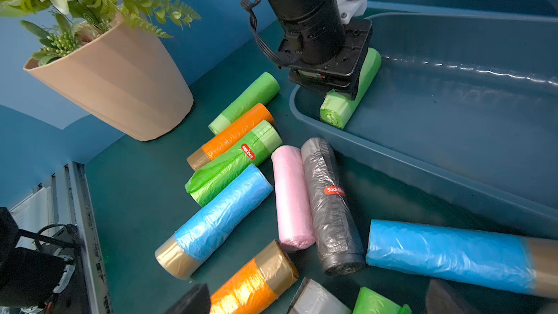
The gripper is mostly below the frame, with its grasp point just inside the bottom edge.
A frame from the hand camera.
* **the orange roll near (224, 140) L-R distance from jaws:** Left 14.4 centimeters
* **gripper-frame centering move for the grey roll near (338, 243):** Right 2.4 centimeters, down 6.4 centimeters
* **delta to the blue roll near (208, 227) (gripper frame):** Left 13.0 centimeters, down 9.0 centimeters, forward 15.7 centimeters
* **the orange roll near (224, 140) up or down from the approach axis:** Down
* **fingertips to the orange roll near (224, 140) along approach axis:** 28.4 centimeters
